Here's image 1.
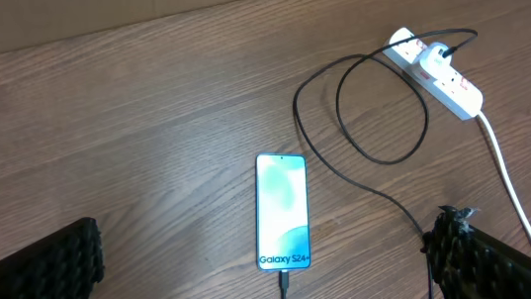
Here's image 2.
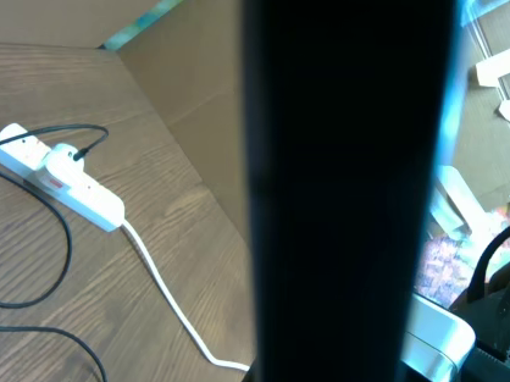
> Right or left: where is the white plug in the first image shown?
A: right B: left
A
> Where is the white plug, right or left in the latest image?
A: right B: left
B
